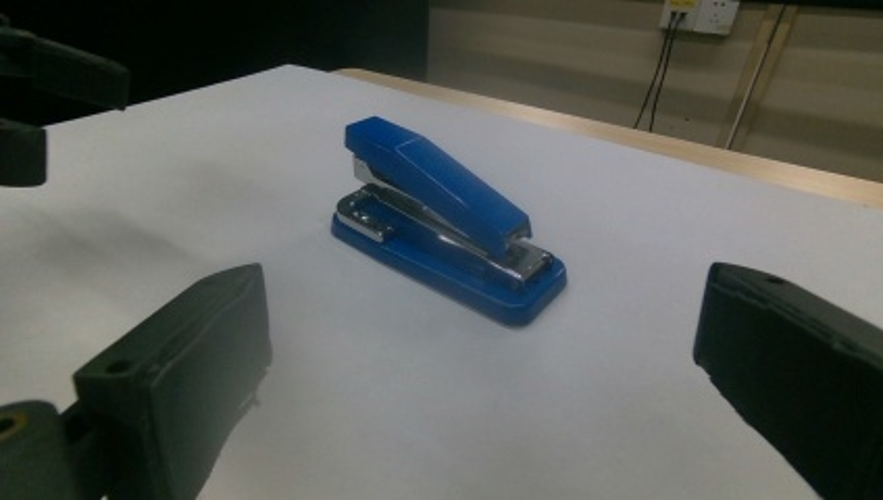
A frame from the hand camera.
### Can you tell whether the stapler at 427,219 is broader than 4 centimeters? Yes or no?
yes

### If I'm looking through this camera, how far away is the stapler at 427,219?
Around 23.2 centimeters.

